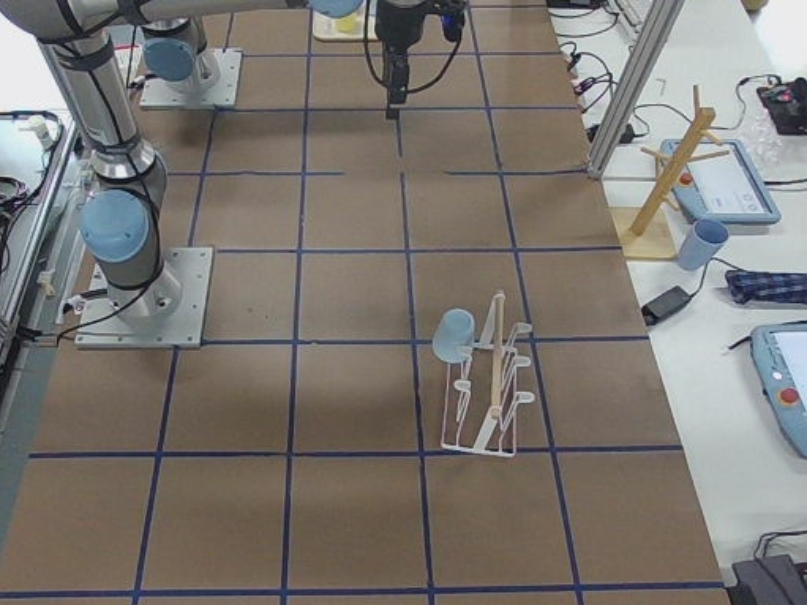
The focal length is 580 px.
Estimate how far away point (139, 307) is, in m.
1.155
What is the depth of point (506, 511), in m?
1.007
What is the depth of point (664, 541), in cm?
97.9
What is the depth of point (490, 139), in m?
1.481
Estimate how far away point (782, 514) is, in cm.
107.9
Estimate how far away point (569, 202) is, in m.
1.366
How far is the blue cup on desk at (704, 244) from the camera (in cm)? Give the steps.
Edges: (693, 268), (715, 220)
Real span ≈ 11.8 cm
Span in the image = √((715 − 693)² + (268 − 220)²) = 53 px
Distance from the camera = focal length × real span ÷ span in the image = 580 × 11.8 ÷ 53 = 129.1 cm
